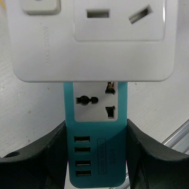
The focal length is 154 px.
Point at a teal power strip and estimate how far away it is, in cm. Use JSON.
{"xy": [95, 157], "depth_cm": 12.1}
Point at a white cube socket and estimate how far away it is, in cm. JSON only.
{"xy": [93, 51], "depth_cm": 7.5}
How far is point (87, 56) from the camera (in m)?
0.076
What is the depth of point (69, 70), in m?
0.077
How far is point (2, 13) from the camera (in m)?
0.168
